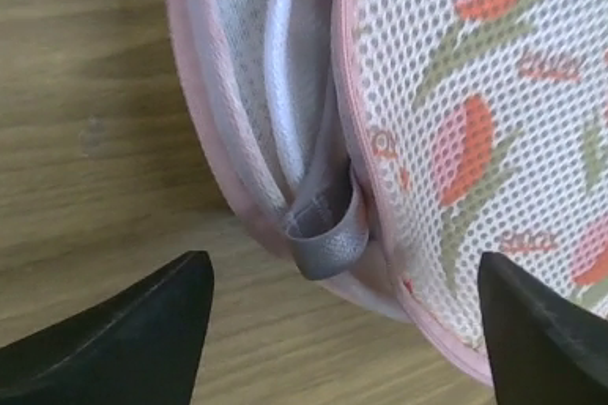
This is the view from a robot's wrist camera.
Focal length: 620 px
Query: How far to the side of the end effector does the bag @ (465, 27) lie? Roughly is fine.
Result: 1 in right, roughly.
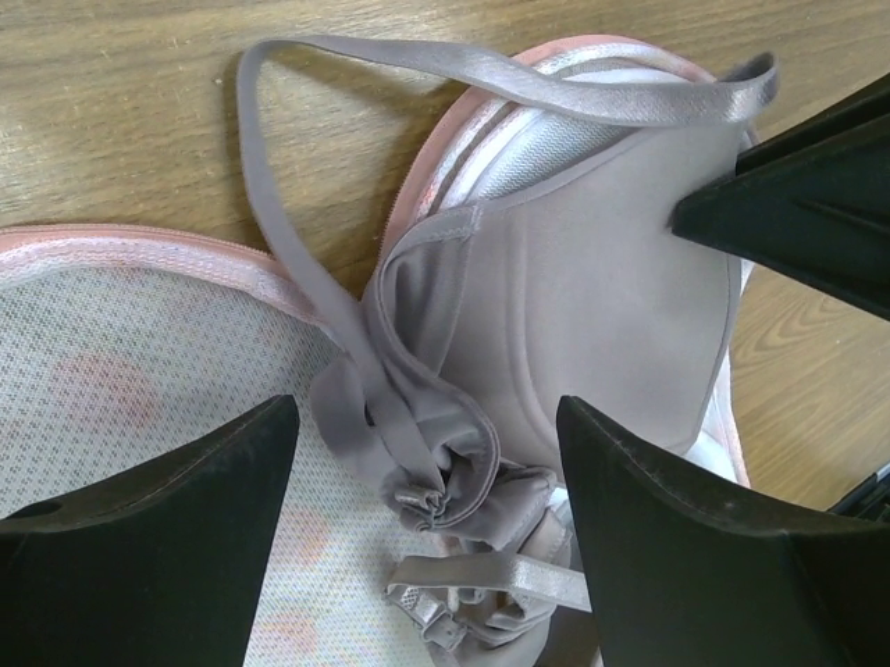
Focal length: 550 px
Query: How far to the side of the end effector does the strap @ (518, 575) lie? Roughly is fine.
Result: 1 in right, roughly.
